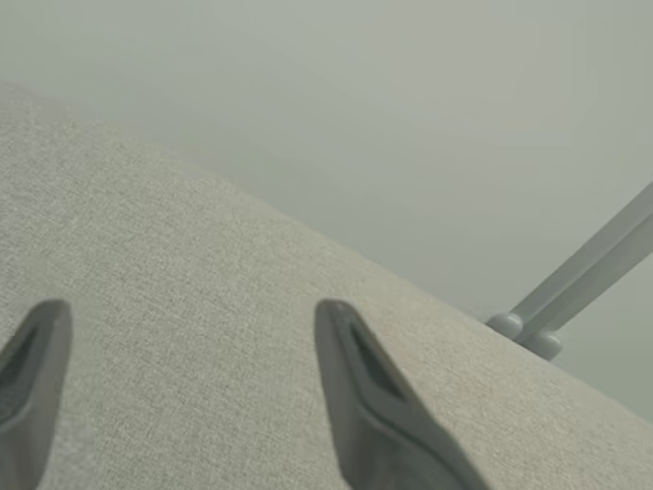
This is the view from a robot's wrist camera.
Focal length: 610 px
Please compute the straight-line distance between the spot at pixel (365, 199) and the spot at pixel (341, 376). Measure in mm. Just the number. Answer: 710
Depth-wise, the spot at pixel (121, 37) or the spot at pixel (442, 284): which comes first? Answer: spot at pixel (121, 37)
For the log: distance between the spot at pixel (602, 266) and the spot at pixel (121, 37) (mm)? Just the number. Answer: 643
